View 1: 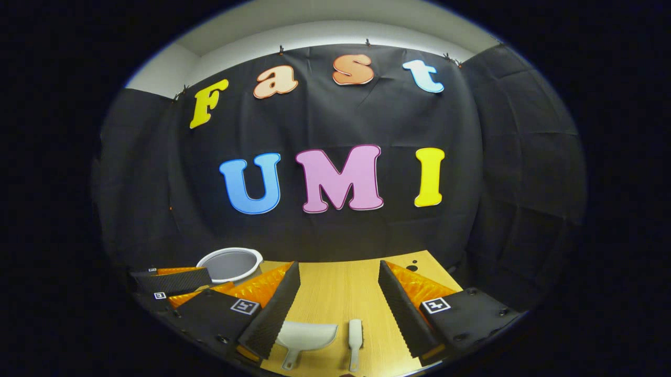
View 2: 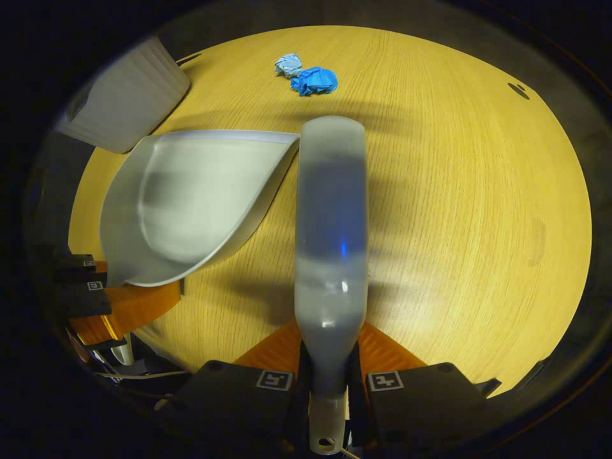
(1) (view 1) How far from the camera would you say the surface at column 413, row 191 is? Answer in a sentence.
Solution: That's 0.574 m.
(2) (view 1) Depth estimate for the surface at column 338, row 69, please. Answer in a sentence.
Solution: That's 0.442 m.
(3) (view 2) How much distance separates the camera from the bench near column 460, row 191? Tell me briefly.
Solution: Around 0.180 m.
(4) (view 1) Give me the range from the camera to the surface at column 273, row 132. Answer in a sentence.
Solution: It's about 0.513 m away.
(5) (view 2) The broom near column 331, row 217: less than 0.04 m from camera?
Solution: No
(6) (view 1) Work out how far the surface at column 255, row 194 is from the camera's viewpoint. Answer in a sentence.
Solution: The depth is 0.575 m.
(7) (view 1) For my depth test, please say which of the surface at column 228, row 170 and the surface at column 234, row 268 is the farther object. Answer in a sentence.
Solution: The surface at column 228, row 170 lies farther out.
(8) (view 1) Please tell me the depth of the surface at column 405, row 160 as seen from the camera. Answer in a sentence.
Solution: It's roughly 0.542 m from the lens.
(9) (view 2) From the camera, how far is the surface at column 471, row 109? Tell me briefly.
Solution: 0.182 m from the camera.
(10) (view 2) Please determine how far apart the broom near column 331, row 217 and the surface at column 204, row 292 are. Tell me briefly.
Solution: ~0.192 m
